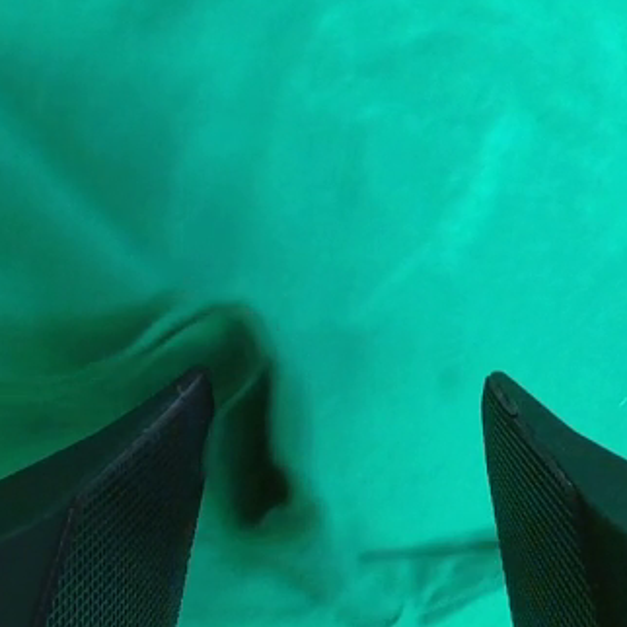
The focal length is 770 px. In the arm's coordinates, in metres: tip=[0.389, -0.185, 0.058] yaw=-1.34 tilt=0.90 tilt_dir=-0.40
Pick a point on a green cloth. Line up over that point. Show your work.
Green cloth: at (585, 108)
Where the gripper would land: (255, 351)
Gap right in the picture ≈ 0.112 m
Gap up in the picture ≈ 0.059 m
Picture right, in the arm's axes = (cos(yaw), sin(yaw)) = (cos(-1.34), sin(-1.34)) = (0.229, -0.973)
Picture up, in the arm's axes = (-sin(yaw), cos(yaw)) = (0.973, 0.229)
Move = gap right × picture right + gap up × picture up = 0.112 × (0.229, -0.973) + 0.059 × (0.973, 0.229) = (0.083, -0.095) m
Target = tip + move = (0.389, -0.185) + (0.083, -0.095) = (0.472, -0.280) m
Distance to move = √(0.083² + (-0.095)²) = 0.126 m
Lined up before the move (within 0.02 m)? 0.126 ≥ 0.02, so no
